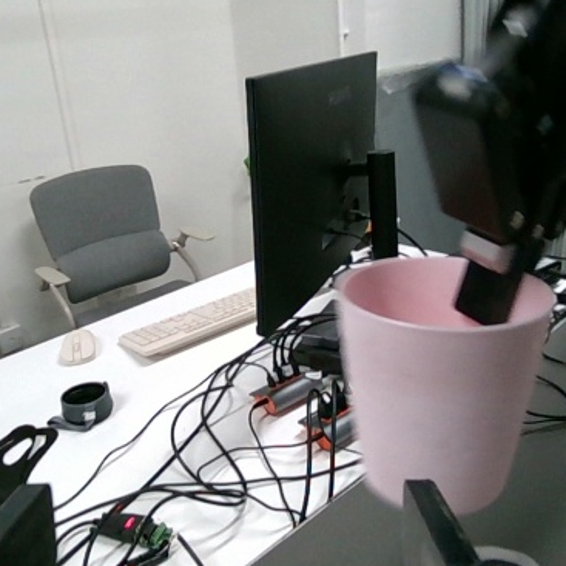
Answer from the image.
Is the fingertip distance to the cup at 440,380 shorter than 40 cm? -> yes
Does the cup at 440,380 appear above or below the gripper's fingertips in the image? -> above
